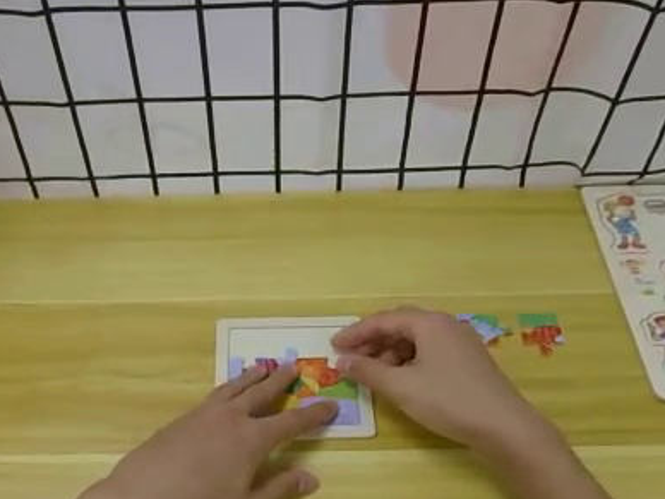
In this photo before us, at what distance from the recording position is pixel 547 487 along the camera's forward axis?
46.9cm

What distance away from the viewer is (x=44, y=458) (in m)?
0.532

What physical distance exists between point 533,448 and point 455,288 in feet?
0.645

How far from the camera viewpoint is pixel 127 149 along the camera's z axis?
0.663 metres

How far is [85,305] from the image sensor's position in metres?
0.612

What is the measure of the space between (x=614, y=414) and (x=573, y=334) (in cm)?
7.4

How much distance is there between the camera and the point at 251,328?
61.0cm

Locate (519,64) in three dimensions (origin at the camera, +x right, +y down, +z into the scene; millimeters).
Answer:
(134, -149, 625)

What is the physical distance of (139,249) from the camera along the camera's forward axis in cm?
66.4

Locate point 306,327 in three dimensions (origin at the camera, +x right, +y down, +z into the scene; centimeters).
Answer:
(-2.0, 6.5, 61.7)

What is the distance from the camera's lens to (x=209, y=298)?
63.0 centimetres

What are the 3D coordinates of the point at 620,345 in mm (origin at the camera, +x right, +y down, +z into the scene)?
(206, 78, 620)

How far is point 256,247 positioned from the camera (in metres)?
0.674

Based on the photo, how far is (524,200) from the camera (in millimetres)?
715
